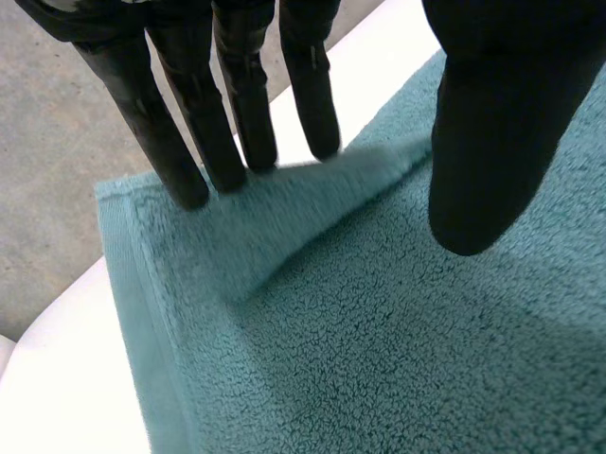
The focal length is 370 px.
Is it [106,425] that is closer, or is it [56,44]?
[106,425]

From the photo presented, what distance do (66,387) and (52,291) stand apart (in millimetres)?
259

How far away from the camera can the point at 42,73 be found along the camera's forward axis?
424 millimetres

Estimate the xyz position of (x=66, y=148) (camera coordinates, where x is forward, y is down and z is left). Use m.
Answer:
(0.455, -0.100, 0.292)

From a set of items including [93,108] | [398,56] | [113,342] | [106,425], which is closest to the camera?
[106,425]

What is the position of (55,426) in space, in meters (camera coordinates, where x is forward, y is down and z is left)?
(0.252, 0.134, 0.170)

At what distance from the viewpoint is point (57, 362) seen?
1.087 feet

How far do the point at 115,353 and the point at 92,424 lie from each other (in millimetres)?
56

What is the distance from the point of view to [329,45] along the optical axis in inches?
22.22

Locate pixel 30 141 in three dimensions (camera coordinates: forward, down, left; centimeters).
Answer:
(43.6, -10.5, 32.4)

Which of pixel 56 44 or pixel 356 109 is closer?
pixel 356 109

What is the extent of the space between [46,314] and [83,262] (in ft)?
0.250

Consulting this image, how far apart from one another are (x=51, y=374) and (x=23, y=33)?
14.40 inches

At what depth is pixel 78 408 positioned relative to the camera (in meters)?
0.250

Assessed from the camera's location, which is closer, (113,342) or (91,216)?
(113,342)

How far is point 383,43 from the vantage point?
426mm

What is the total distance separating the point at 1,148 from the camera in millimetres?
426

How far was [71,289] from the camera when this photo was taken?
0.479 metres

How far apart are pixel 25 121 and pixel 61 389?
31.9 centimetres

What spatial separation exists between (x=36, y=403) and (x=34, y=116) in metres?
0.321

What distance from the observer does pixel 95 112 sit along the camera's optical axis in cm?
45.7

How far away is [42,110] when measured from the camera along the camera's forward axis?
1.422 ft

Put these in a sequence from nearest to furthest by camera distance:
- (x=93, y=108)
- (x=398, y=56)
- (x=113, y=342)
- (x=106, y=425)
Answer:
1. (x=106, y=425)
2. (x=113, y=342)
3. (x=398, y=56)
4. (x=93, y=108)
